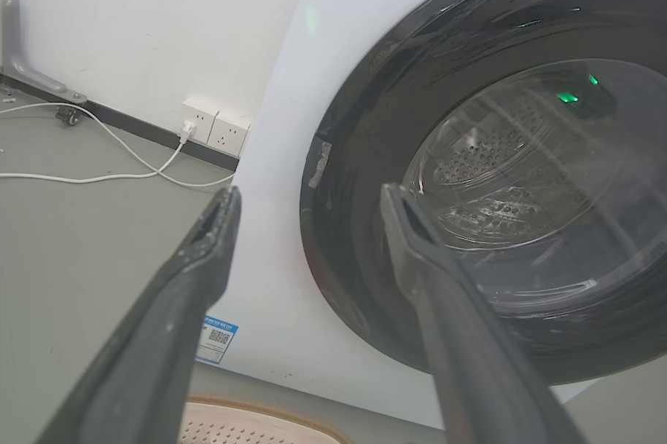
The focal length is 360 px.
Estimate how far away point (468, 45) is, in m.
0.275
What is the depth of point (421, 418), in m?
0.606
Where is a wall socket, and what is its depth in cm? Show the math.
Position in the image: (229, 130)
Edge pixels: (222, 151), (235, 116)
Apparent size = √((235 - 222)² + (151 - 116)²) = 37 px
Actual size ≈ 11.3 cm
Depth = focal length × actual size / apparent size = 360 × 11.3 / 37 = 109.9 cm
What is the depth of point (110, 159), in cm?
92.3
